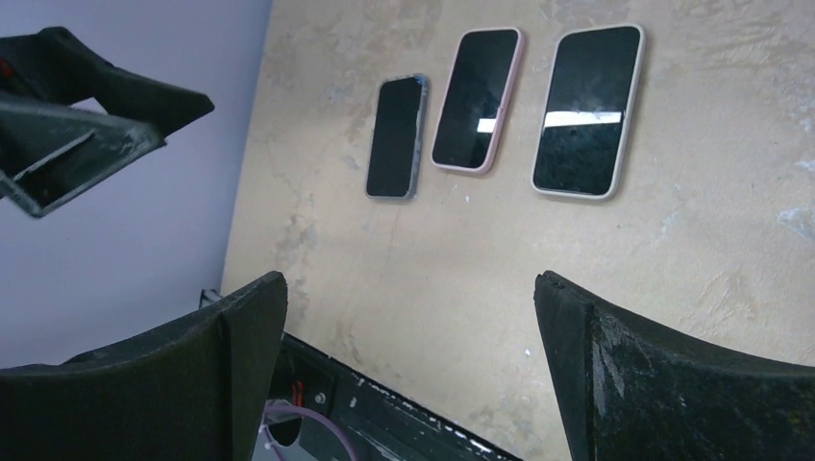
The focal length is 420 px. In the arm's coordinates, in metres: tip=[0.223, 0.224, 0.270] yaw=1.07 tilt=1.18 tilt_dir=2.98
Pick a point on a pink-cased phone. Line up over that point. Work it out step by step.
Pink-cased phone: at (484, 167)
Where the gripper would land: (610, 294)
Offset right in the image ~ -0.106 m
Offset up in the image ~ 0.130 m
Image right, in the arm's axes = (cos(yaw), sin(yaw)) = (cos(1.07), sin(1.07)) = (0.480, 0.877)
Image up, in the arm's axes = (-sin(yaw), cos(yaw)) = (-0.877, 0.480)
Move = offset right * image right + offset up * image up = -0.106 * (0.480, 0.877) + 0.130 * (-0.877, 0.480) = (-0.165, -0.031) m
Target = tip + move = (0.223, 0.224) + (-0.165, -0.031) = (0.058, 0.193) m
Distance to move = sqrt((-0.165)**2 + (-0.031)**2) = 0.168 m
Lined up before the move (within 0.02 m)? 0.168 >= 0.02, so no
